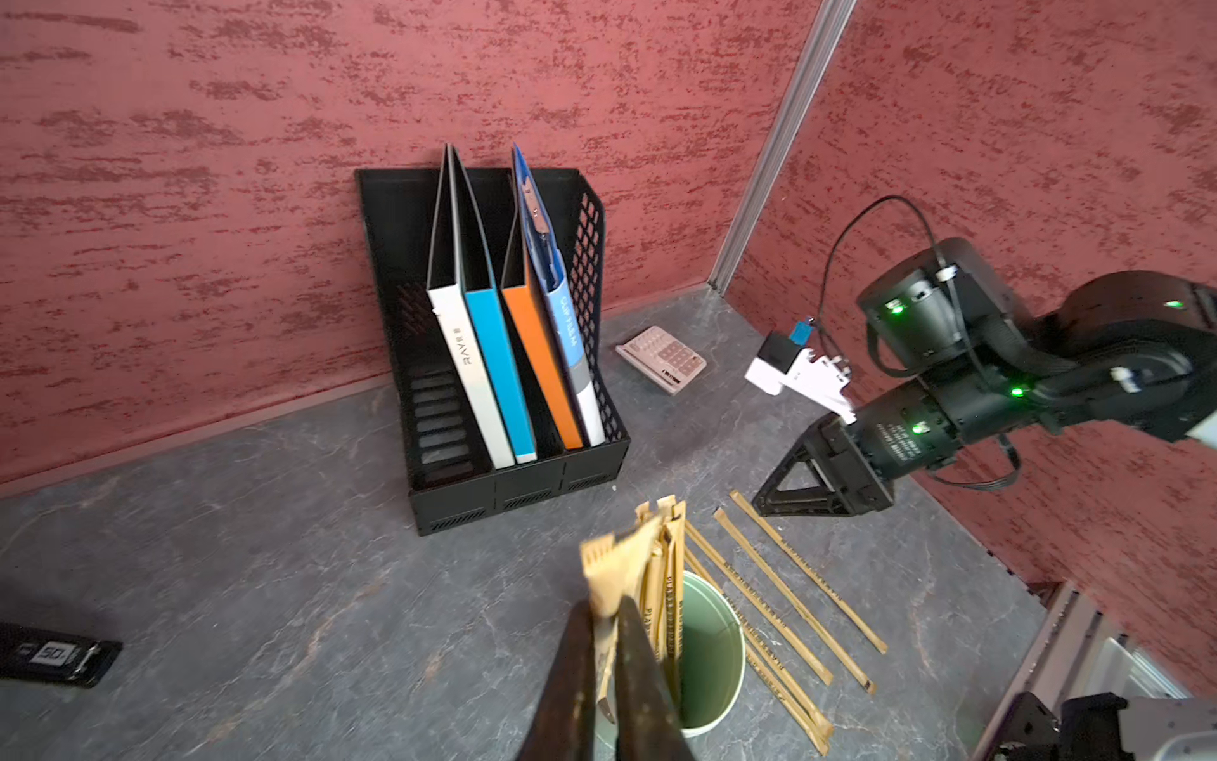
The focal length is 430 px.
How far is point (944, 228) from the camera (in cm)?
62.6
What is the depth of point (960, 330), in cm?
27.8
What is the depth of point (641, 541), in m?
0.09
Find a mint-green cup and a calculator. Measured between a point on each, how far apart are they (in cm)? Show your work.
Mint-green cup: pixel (712, 645), depth ≈ 37.2 cm
Calculator: pixel (669, 363), depth ≈ 72.3 cm
Difference in the image plane ≈ 24.2 cm
Depth difference = 72.3 − 37.2 = 35.1 cm
Straight-line distance = √(difference in the image plane² + depth difference²) = √(24.2² + 35.1²) = 42.6 cm
